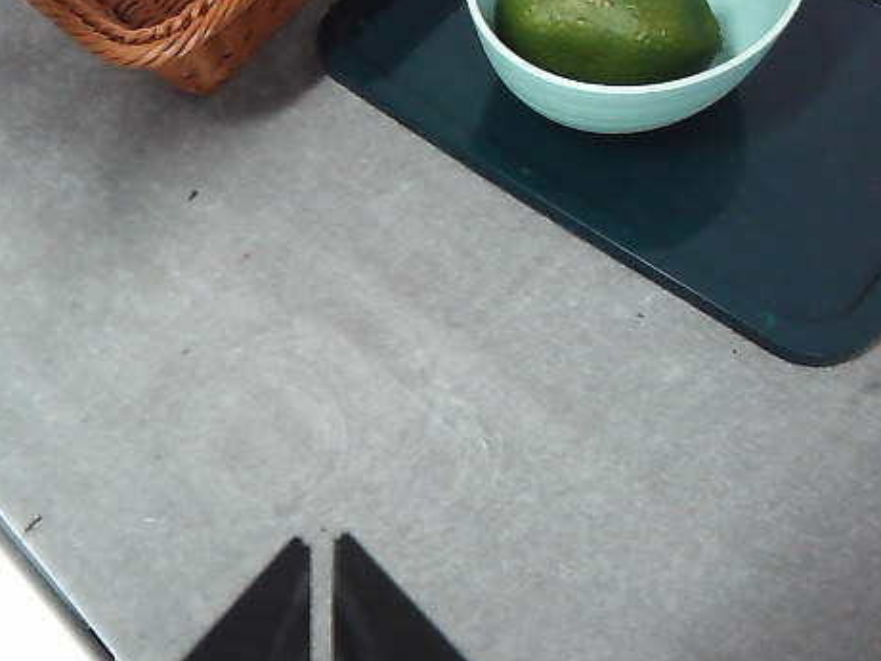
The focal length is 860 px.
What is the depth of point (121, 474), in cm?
34.4
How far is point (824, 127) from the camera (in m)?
0.335
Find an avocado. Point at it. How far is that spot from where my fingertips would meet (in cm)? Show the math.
Where the fingertips would meet: at (324, 565), depth ≈ 12.3 cm
Avocado: at (601, 16), depth ≈ 31.7 cm
Ahead = object depth − fingertip depth = 31.7 − 12.3 = 19.4 cm
Right of the fingertips ≈ 10.3 cm
Down from the fingertips ≈ -15.5 cm
Total distance = √(ahead² + right² + down²) = √(19.4² + 10.3² + (-15.5)²) = 26.9 cm
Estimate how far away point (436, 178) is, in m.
0.366
